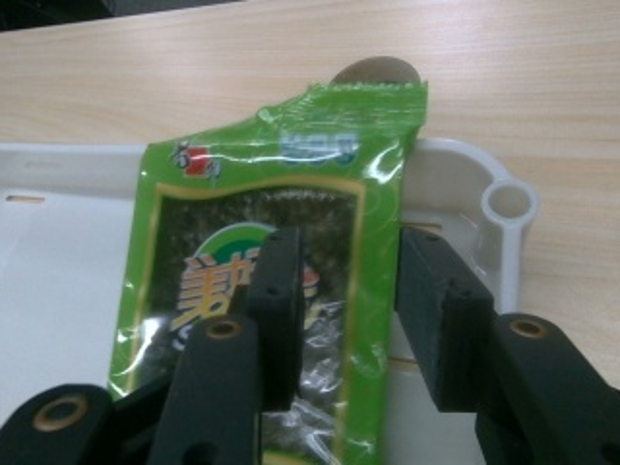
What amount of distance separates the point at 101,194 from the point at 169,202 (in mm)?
95

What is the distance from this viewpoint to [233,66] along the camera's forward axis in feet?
0.827

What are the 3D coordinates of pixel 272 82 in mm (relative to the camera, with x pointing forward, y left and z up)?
(236, 21, 84)

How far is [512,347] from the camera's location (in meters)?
0.066

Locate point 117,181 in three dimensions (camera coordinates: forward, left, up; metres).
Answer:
(0.219, 0.101, 0.027)

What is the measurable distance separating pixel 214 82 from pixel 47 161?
0.102 meters

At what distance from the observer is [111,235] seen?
22.3 cm

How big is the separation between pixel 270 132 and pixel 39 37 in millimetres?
310

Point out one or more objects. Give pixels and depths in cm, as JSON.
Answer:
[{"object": "white tray", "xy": [16, 291], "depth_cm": 22.8}, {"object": "green snack packet", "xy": [336, 260], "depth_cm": 13.8}]

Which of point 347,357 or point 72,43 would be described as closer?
point 347,357

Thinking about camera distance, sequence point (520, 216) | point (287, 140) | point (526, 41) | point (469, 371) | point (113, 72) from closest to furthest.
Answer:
point (469, 371)
point (520, 216)
point (287, 140)
point (526, 41)
point (113, 72)

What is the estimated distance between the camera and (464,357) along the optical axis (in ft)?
0.247

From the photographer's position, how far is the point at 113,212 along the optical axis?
0.229 m

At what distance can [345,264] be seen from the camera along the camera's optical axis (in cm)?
13.7

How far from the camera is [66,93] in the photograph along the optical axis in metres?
0.298

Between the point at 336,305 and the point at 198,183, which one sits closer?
the point at 336,305

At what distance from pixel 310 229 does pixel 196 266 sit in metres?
0.047

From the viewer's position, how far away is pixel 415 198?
0.174m
